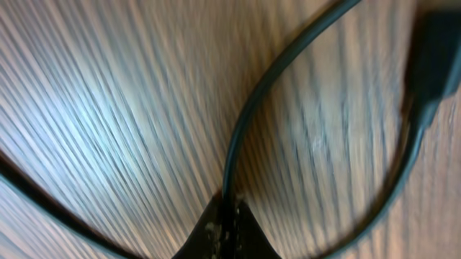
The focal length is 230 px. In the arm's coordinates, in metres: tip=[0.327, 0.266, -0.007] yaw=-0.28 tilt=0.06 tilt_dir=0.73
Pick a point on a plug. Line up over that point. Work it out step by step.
Plug: at (433, 78)
Spot straight below the gripper: (229, 211)
Error right in the picture ≈ 0.063 m
Error up in the picture ≈ 0.056 m
Picture right, in the arm's axes = (cos(yaw), sin(yaw)) = (cos(-0.28), sin(-0.28)) = (0.961, -0.276)
Picture up, in the arm's axes = (-sin(yaw), cos(yaw)) = (0.276, 0.961)
Move = error right × picture right + error up × picture up = 0.063 × (0.961, -0.276) + 0.056 × (0.276, 0.961) = (0.076, 0.036) m
Target = tip + move = (0.327, 0.266) + (0.076, 0.036) = (0.403, 0.302) m
Length of the move = √(0.076² + 0.036²) = 0.084 m
Already lined up (within 0.02 m)? 0.084 ≥ 0.02, so no
